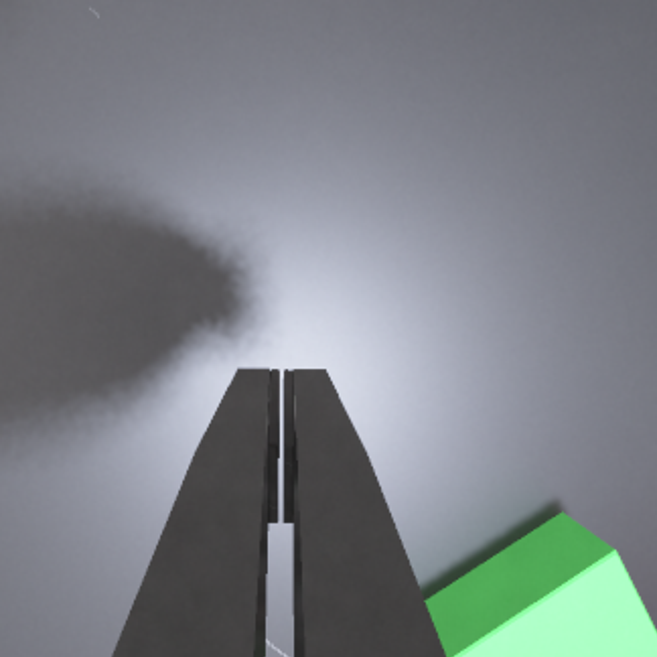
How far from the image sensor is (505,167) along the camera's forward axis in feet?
0.687

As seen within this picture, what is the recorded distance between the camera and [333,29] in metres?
0.189

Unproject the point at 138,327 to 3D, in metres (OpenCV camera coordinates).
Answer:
(-0.056, -0.001, 0.189)

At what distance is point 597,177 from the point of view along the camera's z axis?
218mm

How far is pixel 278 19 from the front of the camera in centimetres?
18.5

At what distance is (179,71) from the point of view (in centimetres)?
18.0

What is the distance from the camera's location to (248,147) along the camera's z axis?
0.618ft

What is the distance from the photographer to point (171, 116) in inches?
7.15

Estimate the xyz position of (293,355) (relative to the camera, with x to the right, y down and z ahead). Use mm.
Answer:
(-11, 8, 202)

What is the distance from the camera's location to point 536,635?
0.668 feet

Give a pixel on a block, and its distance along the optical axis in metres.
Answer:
(538, 641), 0.204 metres
